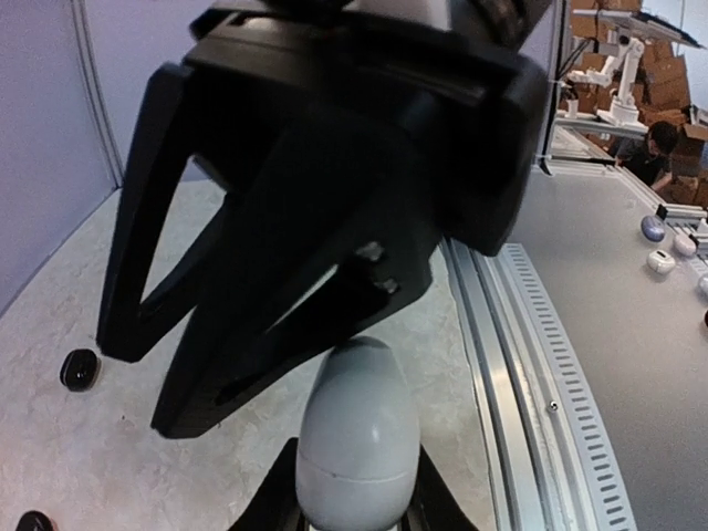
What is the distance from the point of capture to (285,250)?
0.060 metres

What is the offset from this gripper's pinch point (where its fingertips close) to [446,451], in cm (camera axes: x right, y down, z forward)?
(8.3, 11.4, 20.0)

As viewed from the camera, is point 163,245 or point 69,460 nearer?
point 69,460

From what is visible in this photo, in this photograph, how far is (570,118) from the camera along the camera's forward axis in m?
1.052

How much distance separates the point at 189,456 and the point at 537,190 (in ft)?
2.342

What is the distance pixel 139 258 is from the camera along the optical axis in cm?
8.5

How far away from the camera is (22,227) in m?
0.521

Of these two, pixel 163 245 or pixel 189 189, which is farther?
pixel 189 189

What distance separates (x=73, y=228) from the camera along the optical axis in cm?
67.0

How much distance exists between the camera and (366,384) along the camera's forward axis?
0.074 m

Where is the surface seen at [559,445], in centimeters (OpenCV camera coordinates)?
(19.1, 17.0, 28.1)

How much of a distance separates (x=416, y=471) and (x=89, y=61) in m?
0.977

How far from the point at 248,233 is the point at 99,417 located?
0.395m

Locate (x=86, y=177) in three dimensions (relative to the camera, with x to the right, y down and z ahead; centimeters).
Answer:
(-61.0, -19.1, 70.9)

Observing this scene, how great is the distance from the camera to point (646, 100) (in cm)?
277.3

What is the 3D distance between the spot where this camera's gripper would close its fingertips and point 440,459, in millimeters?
241

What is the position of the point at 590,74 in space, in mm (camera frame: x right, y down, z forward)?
(784, -608, 960)

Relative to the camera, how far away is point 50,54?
0.529 m

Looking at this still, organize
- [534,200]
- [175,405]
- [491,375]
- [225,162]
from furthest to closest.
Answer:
[534,200] > [491,375] > [225,162] > [175,405]

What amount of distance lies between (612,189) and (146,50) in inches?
41.91

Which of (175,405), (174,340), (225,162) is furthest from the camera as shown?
(174,340)

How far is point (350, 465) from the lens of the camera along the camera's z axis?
0.194 feet

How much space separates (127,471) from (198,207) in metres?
0.505

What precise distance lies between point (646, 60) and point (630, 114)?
286.8cm

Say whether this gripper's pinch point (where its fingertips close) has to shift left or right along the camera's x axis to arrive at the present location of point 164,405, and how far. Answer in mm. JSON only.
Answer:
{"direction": "left", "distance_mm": 42}

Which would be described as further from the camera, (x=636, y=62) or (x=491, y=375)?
(x=636, y=62)

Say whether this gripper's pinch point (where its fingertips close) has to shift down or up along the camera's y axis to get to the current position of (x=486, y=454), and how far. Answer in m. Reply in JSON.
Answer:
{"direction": "down", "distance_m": 0.118}
